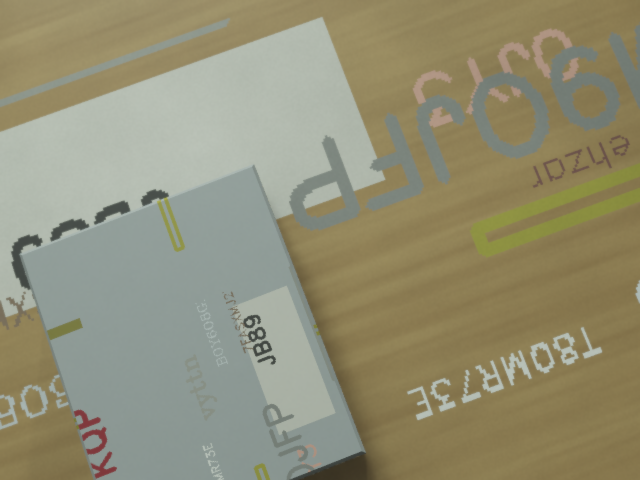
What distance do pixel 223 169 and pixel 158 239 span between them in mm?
42

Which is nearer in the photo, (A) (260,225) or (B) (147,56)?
(A) (260,225)

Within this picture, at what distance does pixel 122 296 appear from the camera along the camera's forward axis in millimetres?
282

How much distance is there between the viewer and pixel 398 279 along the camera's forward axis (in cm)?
30.8

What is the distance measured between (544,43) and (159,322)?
5.61 inches

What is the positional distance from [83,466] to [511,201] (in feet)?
0.475

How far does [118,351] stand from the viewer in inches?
10.97

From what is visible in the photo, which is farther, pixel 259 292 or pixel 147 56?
pixel 147 56

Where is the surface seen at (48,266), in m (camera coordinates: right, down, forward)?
(-0.073, 0.007, 0.284)

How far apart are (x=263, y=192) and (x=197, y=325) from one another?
4.0 centimetres

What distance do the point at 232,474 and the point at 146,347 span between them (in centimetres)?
4.0

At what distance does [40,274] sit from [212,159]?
6.4 centimetres

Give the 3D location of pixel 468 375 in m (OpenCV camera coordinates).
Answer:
(0.042, 0.038, 0.302)

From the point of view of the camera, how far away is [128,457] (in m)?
0.273

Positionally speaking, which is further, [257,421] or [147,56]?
[147,56]

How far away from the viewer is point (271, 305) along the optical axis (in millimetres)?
279

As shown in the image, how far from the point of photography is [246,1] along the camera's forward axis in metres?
0.328

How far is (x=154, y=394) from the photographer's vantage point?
0.276 metres

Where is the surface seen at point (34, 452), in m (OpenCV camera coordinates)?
(-0.081, 0.060, 0.303)

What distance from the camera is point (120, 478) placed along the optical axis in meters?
0.272

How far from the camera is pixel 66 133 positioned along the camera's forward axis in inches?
12.67
